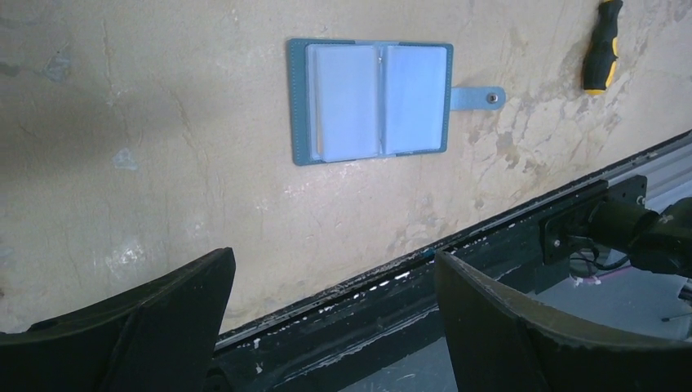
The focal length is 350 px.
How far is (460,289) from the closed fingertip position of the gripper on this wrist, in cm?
5.6

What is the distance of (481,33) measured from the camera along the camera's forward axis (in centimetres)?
34.7

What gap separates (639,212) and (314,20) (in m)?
0.444

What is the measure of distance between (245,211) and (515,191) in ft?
1.044

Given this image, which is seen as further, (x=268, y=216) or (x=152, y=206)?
(x=268, y=216)

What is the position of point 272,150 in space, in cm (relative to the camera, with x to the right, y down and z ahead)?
(-6.8, -4.2, 30.2)

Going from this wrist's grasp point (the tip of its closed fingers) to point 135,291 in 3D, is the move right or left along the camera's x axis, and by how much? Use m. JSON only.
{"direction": "left", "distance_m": 0.050}

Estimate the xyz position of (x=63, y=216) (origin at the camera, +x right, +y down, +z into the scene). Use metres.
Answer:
(-0.214, 0.013, 0.257)

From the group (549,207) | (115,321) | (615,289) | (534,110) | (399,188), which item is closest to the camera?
(115,321)

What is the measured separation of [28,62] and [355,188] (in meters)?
0.256

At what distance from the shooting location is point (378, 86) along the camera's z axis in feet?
1.022

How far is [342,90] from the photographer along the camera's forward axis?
0.988 feet

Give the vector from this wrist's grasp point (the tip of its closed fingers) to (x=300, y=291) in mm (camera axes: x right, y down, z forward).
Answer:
(-43, 69, 205)

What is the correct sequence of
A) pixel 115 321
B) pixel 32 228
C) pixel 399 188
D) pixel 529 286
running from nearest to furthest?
pixel 115 321 < pixel 32 228 < pixel 399 188 < pixel 529 286

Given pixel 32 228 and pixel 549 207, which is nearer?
pixel 32 228

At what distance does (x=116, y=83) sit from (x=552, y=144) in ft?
1.494

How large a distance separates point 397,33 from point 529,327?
29.9cm

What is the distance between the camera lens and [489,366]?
0.296 feet

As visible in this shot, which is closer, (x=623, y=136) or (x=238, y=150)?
(x=238, y=150)

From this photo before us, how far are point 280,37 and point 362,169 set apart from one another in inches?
5.35

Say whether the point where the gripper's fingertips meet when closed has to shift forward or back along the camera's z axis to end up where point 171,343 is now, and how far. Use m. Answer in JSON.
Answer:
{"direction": "back", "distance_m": 0.054}

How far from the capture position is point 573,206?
463 mm

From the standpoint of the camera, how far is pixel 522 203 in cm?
44.0

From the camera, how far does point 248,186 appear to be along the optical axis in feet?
0.994

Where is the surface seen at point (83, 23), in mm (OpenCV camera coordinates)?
(-178, -117, 231)

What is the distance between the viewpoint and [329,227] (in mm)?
345

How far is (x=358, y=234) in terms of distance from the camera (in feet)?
1.181
